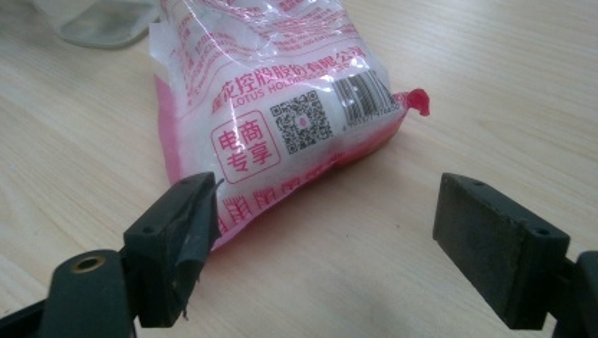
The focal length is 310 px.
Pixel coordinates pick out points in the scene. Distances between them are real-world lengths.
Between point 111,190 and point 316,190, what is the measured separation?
0.353ft

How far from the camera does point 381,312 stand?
12.9 centimetres

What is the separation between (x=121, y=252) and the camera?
6.4 cm

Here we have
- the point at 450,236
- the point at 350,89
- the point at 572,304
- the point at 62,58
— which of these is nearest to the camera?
the point at 572,304

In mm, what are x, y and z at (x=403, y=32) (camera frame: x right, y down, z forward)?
(82, -108, 246)

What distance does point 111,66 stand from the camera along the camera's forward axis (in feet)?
0.725

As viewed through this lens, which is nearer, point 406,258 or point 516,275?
point 516,275

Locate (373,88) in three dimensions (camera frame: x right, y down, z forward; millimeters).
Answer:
(33, -36, 140)

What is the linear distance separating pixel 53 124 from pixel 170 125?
0.294 ft

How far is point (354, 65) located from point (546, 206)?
0.401 ft

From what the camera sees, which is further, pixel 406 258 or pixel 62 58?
pixel 62 58

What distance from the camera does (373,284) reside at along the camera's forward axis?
0.136 m

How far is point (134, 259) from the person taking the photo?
0.062m

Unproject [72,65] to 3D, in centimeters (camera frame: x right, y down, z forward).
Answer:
(-16.3, -7.4, 22.2)

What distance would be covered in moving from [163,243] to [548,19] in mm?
336

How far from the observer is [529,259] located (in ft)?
0.214

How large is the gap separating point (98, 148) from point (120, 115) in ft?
0.088

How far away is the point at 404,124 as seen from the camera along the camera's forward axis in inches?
7.49

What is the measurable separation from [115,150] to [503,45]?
0.281m

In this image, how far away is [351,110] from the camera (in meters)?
0.135

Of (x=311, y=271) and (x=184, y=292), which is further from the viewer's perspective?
(x=311, y=271)

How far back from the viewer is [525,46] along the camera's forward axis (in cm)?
23.7

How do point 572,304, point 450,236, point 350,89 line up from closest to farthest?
1. point 572,304
2. point 450,236
3. point 350,89
